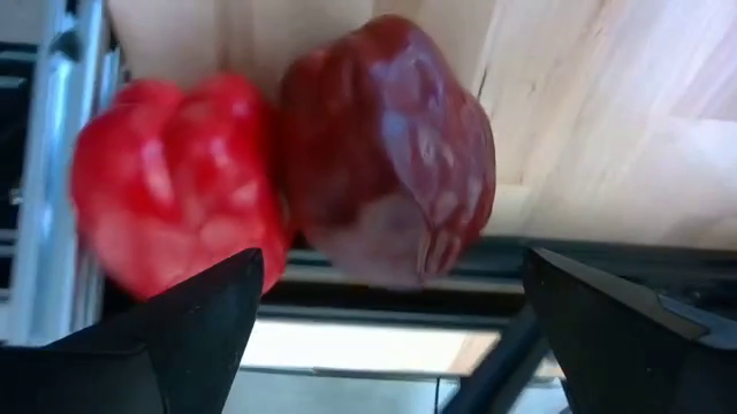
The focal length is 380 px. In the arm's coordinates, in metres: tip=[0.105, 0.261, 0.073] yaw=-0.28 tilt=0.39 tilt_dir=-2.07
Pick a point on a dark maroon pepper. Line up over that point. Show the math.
Dark maroon pepper: at (390, 150)
Where the gripper would land: (405, 239)
Error right in the image ≈ -0.006 m
Error up in the image ≈ 0.027 m
Image right, in the arm's axes = (cos(yaw), sin(yaw)) = (cos(-0.28), sin(-0.28)) = (0.961, -0.276)
Image up, in the arm's axes = (-sin(yaw), cos(yaw)) = (0.276, 0.961)
Move = error right * image right + error up * image up = -0.006 * (0.961, -0.276) + 0.027 * (0.276, 0.961) = (0.002, 0.028) m
New position = tip + move = (0.105, 0.261) + (0.002, 0.028) = (0.107, 0.289) m
Length of the move = sqrt(0.002^2 + 0.028^2) = 0.028 m
Lined up to begin with (within 0.02 m)? 0.028 >= 0.02, so no
